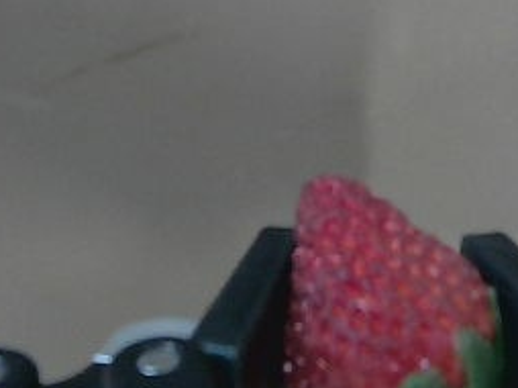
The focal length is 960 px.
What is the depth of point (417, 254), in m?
0.129
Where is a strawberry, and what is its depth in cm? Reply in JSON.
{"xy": [392, 325], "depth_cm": 12.0}
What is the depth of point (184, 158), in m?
0.160
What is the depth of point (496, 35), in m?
0.152
